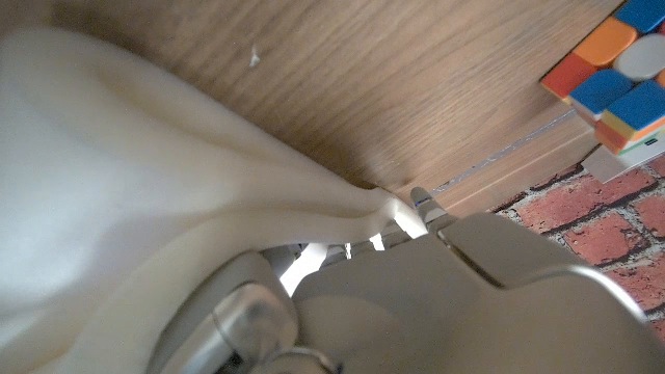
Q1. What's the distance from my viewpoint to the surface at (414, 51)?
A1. ~3.3 in

